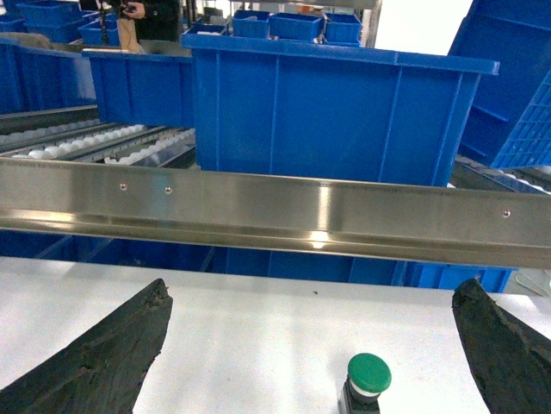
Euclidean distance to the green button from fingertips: 23.2 cm
